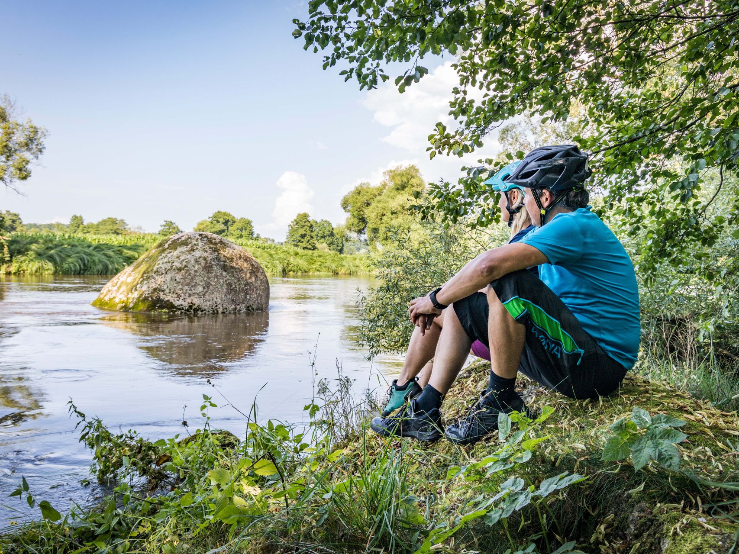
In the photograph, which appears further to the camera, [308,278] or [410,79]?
[308,278]

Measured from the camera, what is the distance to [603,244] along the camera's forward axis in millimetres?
2693

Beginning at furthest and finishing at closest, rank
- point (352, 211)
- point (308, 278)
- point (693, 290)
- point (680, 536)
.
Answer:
point (352, 211), point (308, 278), point (693, 290), point (680, 536)

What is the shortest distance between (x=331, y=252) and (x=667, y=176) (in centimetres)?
4162

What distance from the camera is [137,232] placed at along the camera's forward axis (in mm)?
51117

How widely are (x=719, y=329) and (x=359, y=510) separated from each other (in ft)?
16.7

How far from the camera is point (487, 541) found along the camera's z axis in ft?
5.82

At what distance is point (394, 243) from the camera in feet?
25.5

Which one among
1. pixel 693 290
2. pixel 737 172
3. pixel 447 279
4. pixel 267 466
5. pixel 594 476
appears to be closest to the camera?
pixel 594 476

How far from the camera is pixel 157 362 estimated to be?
693cm

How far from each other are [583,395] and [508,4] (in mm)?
3199

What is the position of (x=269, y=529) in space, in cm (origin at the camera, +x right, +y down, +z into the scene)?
(-38, 95, 189)

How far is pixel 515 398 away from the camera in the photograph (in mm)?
2645

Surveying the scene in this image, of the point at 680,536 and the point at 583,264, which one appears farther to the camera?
the point at 583,264

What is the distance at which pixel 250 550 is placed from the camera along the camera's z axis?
1856 millimetres

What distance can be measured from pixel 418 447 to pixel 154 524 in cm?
139

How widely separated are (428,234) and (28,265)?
78.9 ft

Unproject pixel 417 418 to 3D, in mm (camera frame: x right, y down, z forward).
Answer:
(267, 793, 2820)

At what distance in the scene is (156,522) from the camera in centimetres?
237

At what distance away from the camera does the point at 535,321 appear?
8.43 feet

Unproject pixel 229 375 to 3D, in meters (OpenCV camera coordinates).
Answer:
(-1.81, 1.27, 6.46)

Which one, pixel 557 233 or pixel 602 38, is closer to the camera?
pixel 557 233

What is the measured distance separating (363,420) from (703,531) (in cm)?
210
